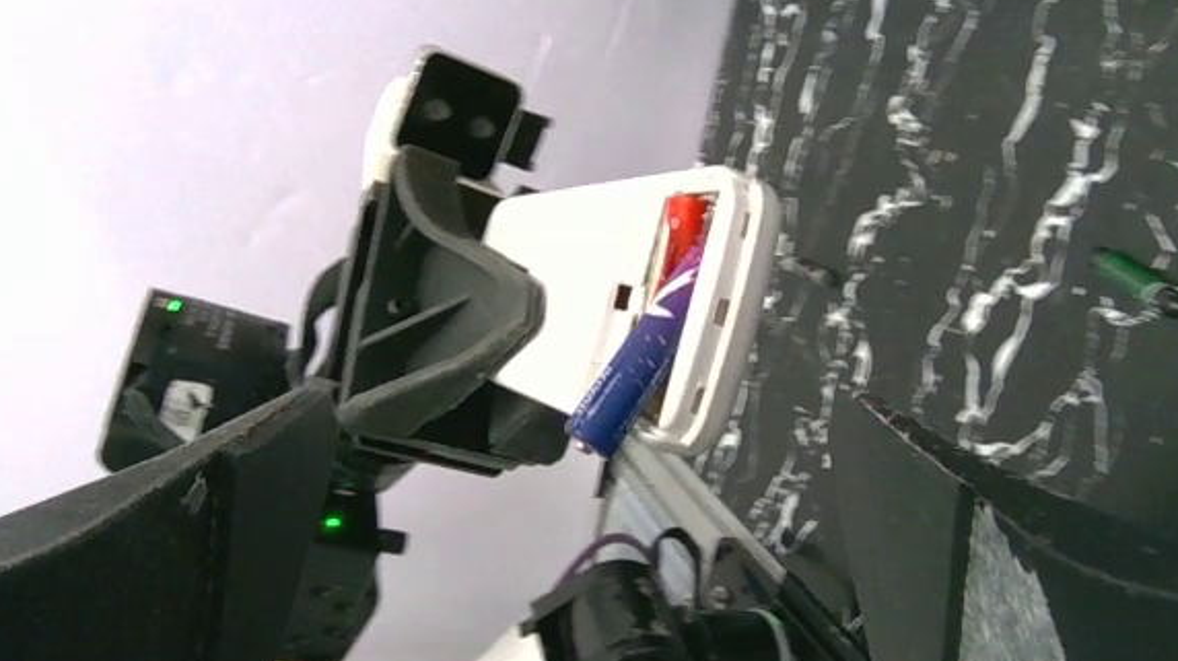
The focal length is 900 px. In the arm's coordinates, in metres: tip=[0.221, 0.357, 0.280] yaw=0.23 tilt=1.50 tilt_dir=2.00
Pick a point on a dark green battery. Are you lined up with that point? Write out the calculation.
Dark green battery: pixel (1127, 274)
Where the gripper would land if lowered straight down: (691, 426)
Gap right in the picture ≈ -0.072 m, ignoring height (the point only appears right of the landing spot because of the viewpoint)
Gap up in the picture ≈ 0.115 m
Picture right, in the arm's axes = (cos(yaw), sin(yaw)) = (cos(0.23), sin(0.23)) = (0.974, 0.228)
Picture up, in the arm's axes = (-sin(yaw), cos(yaw)) = (-0.228, 0.974)
Move = gap right × picture right + gap up × picture up = -0.072 × (0.974, 0.228) + 0.115 × (-0.228, 0.974) = (-0.096, 0.096) m
Goal = tip + move = (0.221, 0.357) + (-0.096, 0.096) = (0.125, 0.453) m
Length of the move = √((-0.096)² + 0.096²) = 0.136 m
Lined up (within 0.02 m)? 0.136 ≥ 0.02, so no
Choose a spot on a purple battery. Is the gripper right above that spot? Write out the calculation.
Purple battery: pixel (600, 421)
Where the gripper would land if lowered straight down: (691, 426)
Gap right in the picture ≈ -0.007 m
Gap up in the picture ≈ 0.002 m
Picture right, in the arm's axes = (cos(yaw), sin(yaw)) = (cos(0.23), sin(0.23)) = (0.974, 0.228)
Picture up, in the arm's axes = (-sin(yaw), cos(yaw)) = (-0.228, 0.974)
Move = gap right × picture right + gap up × picture up = -0.007 × (0.974, 0.228) + 0.002 × (-0.228, 0.974) = (-0.007, 0.000) m
Goal = tip + move = (0.221, 0.357) + (-0.007, 0.000) = (0.214, 0.357) m
Length of the move = √((-0.007)² + 0.000²) = 0.007 m
Lined up (within 0.02 m)? 0.007 < 0.02, so yes
